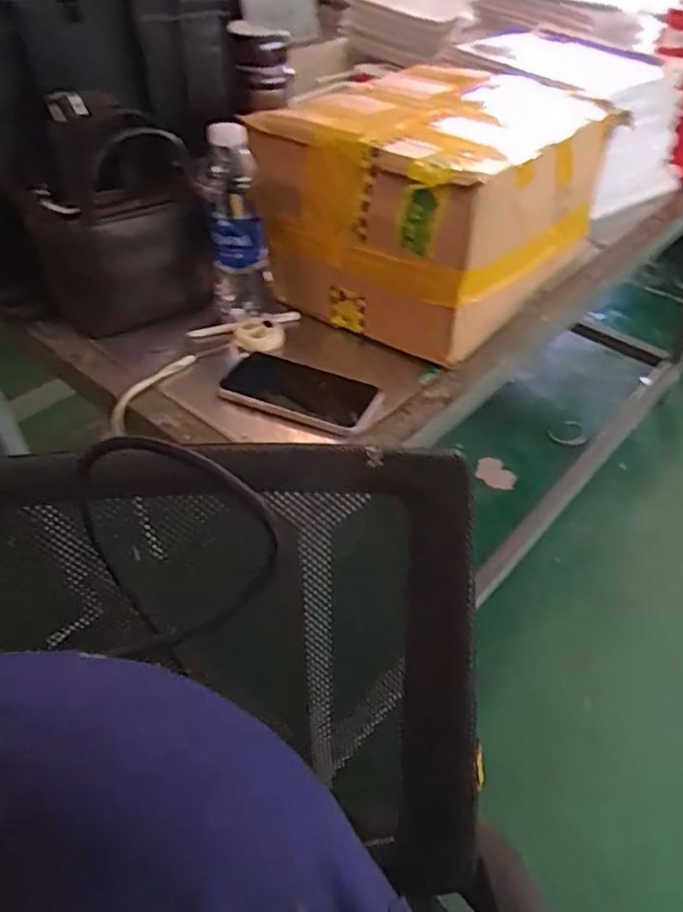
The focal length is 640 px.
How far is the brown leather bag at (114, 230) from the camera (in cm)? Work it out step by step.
Edge pixels: (104, 94), (104, 338)
Real size ≈ 27.6 cm
Size in the image = 338 - 94 = 244 px
Depth = focal length * real size / size in the image = 640 * 27.6 / 244 = 72.4 cm
